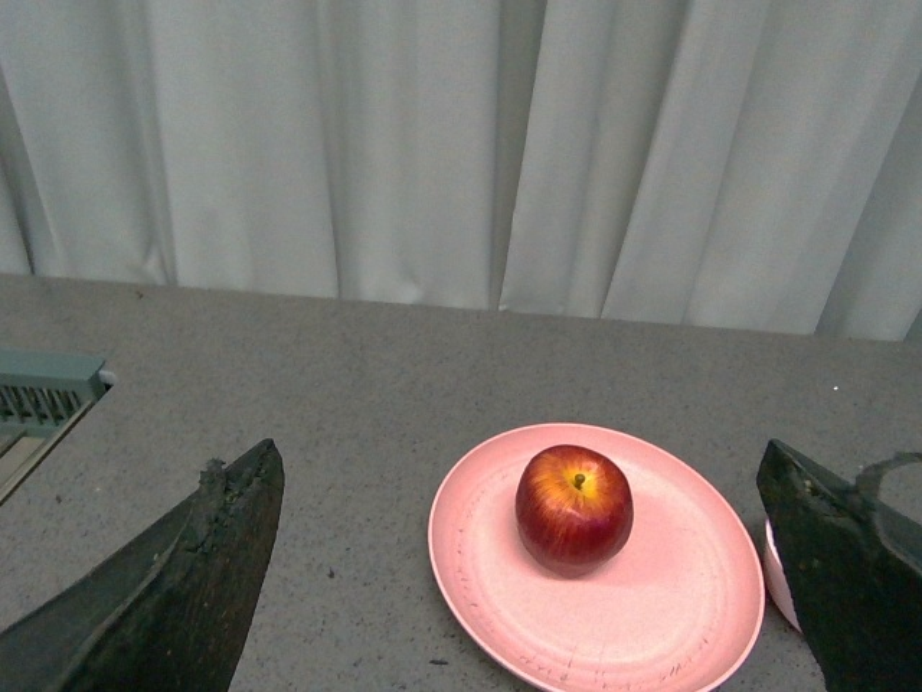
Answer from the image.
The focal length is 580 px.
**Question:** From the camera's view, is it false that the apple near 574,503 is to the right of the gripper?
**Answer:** no

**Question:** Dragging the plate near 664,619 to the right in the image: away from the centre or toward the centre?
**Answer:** away from the centre

